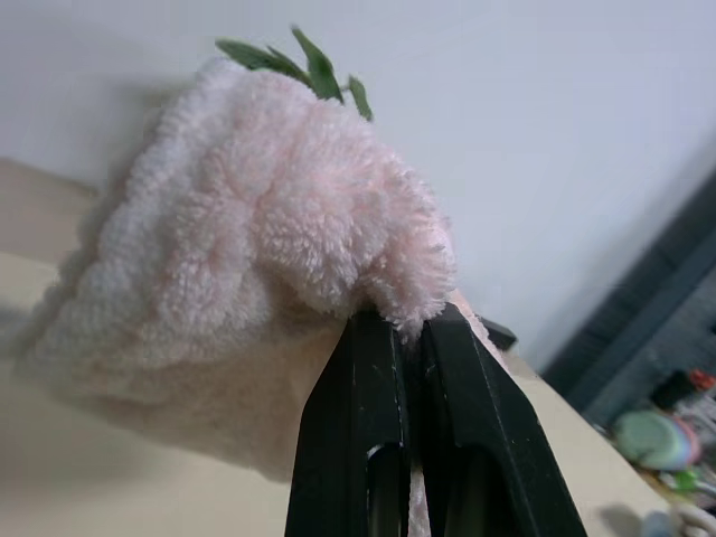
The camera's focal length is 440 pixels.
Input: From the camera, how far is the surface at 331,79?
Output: 0.453 metres
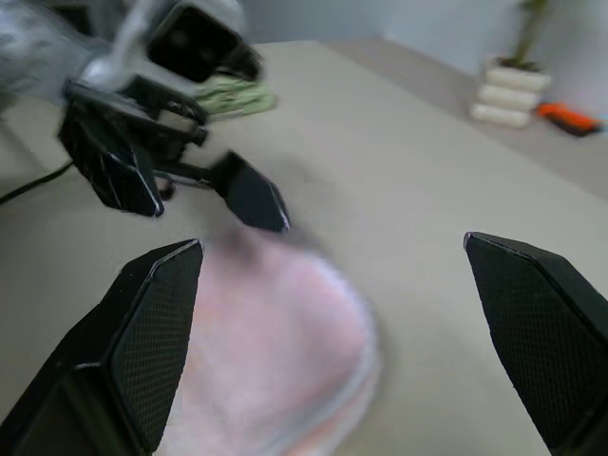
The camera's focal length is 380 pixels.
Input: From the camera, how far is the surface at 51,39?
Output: 0.234 metres
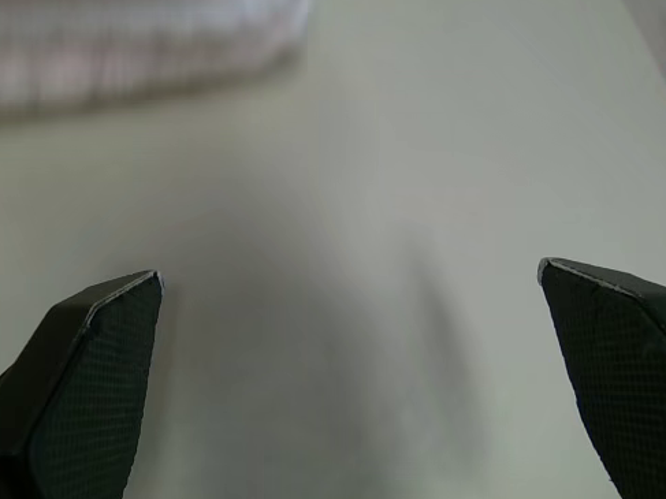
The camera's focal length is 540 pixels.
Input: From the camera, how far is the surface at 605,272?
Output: 0.088 metres
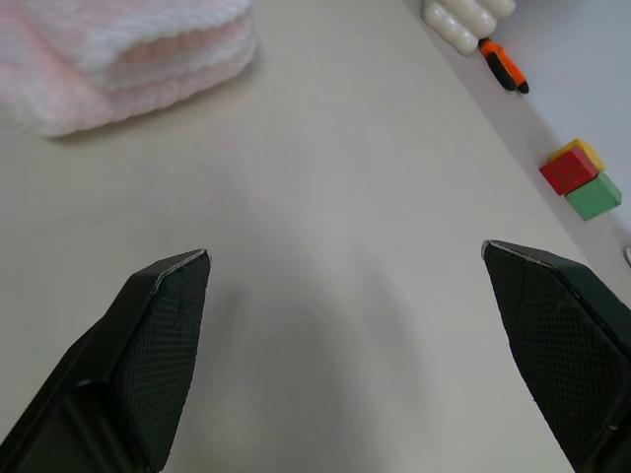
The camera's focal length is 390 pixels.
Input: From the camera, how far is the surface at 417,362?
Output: 0.192 metres
